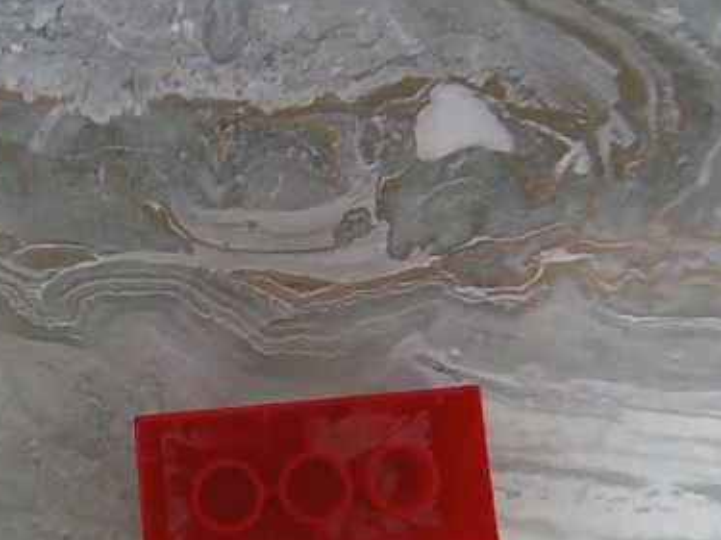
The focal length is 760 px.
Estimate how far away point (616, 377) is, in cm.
16.3
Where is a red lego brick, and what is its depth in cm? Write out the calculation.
Pixel: (356, 483)
Edge pixels: (141, 504), (490, 473)
Size in pixels = √((490 − 141)² + (504 − 473)²) = 350 px
Actual size ≈ 6.4 cm
Depth = focal length × actual size ÷ size in pixels = 760 × 6.4 ÷ 350 = 13.9 cm
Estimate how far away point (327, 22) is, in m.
0.171
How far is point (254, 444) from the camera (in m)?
0.141
